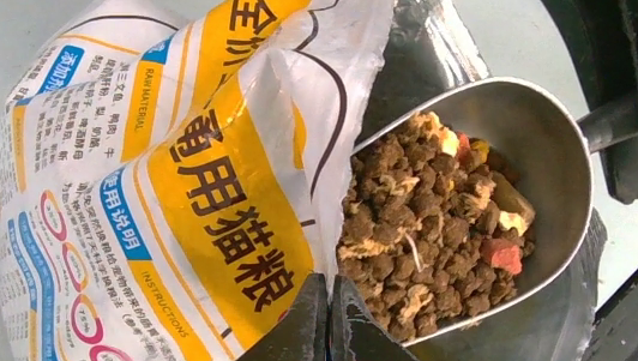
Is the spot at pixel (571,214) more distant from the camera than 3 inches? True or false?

True.

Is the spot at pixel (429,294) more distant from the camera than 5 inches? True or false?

True.

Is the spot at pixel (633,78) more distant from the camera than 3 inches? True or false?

True.

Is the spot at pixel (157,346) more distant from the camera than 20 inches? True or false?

False.

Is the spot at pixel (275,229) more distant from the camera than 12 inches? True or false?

False.

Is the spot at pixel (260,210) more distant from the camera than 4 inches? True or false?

True.

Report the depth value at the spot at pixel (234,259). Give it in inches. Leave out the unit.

6.2

